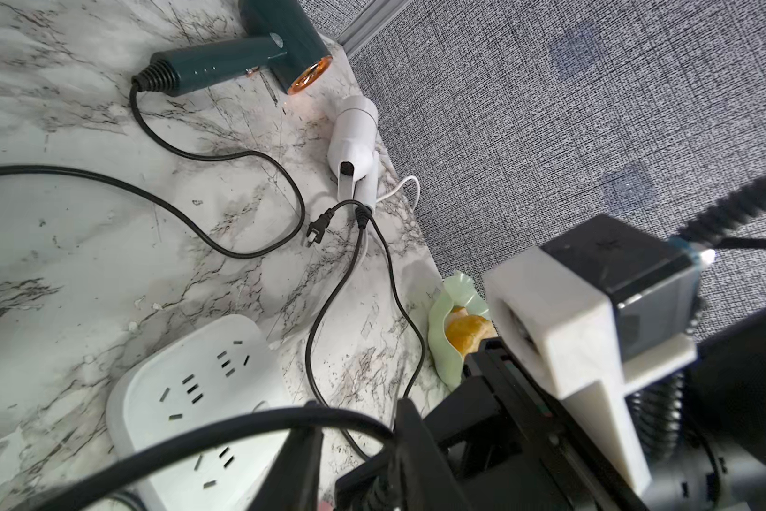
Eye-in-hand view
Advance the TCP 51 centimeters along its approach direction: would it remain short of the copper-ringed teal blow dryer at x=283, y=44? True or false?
False.
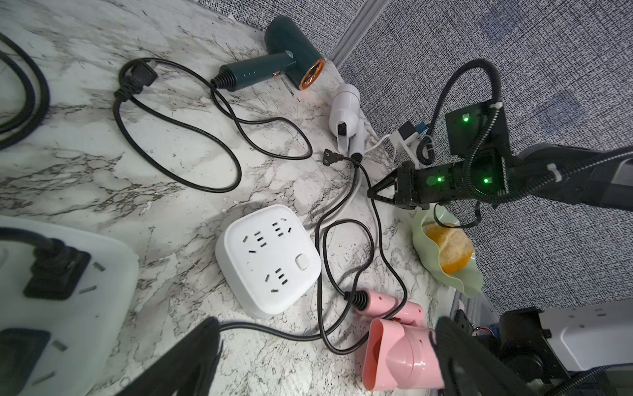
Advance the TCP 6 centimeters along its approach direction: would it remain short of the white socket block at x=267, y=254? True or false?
True.
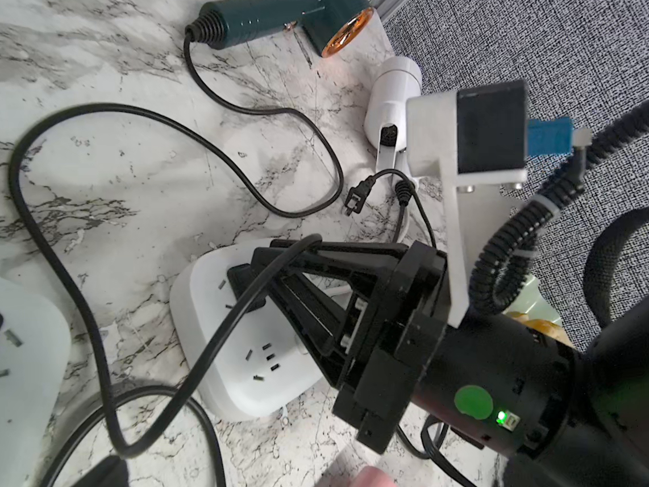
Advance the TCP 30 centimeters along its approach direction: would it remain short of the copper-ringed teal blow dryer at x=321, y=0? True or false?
True.
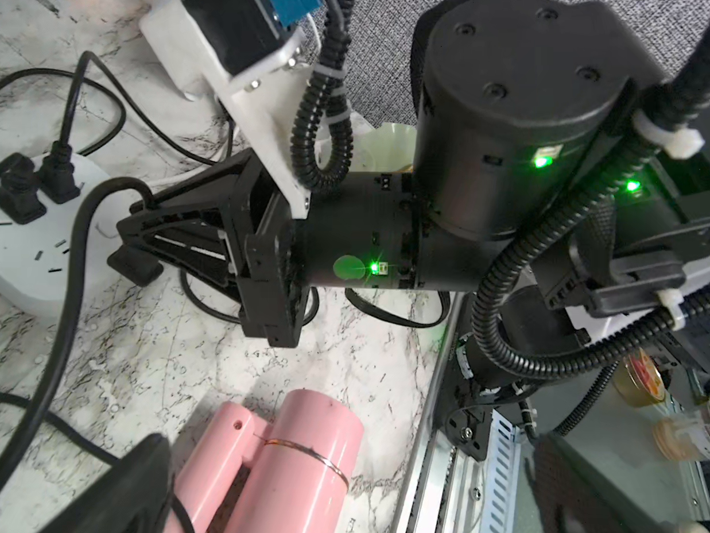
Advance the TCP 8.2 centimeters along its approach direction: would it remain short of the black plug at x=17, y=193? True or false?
True.
